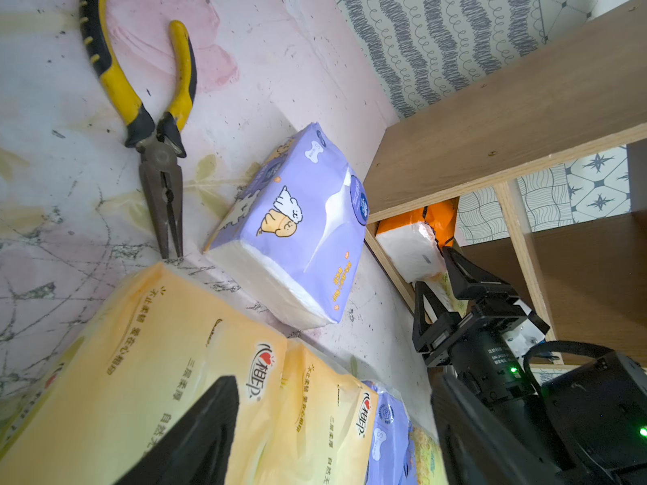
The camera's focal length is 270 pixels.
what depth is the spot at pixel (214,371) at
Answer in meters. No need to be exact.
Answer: 0.14 m
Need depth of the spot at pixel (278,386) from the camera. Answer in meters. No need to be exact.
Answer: 0.17 m
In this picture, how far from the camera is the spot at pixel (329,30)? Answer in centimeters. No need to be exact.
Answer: 41 cm
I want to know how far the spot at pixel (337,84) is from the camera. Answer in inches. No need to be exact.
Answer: 16 in
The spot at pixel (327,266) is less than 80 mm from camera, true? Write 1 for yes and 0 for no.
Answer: 0
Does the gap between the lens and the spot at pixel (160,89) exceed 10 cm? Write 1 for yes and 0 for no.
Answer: 1
